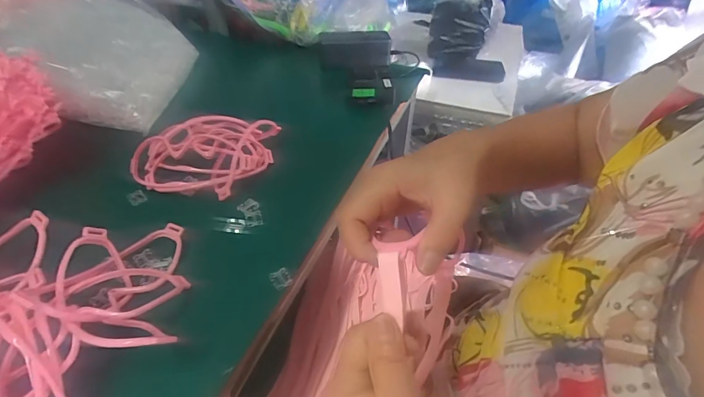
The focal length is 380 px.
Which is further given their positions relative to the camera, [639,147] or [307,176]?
[307,176]

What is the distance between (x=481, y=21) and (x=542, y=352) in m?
0.823

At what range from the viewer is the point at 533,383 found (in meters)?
0.244

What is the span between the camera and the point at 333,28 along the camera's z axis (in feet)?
2.386

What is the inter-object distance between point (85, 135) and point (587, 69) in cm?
254.0

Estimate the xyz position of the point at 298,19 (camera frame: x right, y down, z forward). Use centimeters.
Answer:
(-10.8, -36.3, 77.4)

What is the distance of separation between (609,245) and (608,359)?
6.9cm

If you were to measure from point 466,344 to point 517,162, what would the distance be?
17.3 cm

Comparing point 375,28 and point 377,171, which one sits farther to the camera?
point 375,28

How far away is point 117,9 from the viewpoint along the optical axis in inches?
26.74

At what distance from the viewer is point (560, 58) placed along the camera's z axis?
2324 millimetres

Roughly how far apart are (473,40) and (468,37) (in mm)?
16

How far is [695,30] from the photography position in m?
2.091

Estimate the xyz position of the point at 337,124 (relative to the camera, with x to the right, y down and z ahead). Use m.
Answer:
(-0.021, -0.109, 0.564)

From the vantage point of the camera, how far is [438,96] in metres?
0.800

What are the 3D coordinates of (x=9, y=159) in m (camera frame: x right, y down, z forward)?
(-0.374, -0.042, 0.415)

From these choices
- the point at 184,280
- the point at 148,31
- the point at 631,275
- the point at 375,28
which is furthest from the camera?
the point at 375,28

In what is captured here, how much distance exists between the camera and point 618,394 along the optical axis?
0.601 ft

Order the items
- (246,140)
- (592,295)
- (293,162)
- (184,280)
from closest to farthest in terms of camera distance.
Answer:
(592,295) → (184,280) → (246,140) → (293,162)

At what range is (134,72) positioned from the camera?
1.884 feet

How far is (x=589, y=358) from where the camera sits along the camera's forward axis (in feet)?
0.706

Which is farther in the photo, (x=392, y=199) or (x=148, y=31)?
(x=148, y=31)
